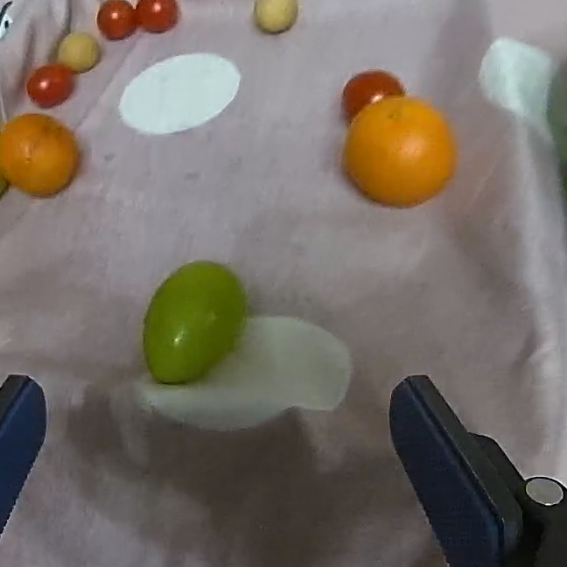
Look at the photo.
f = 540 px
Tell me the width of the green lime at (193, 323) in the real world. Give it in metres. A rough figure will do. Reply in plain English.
The green lime at (193, 323) has a width of 0.04 metres.
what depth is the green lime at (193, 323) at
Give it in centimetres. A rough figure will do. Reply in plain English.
Looking through the camera, the green lime at (193, 323) is about 17 centimetres away.
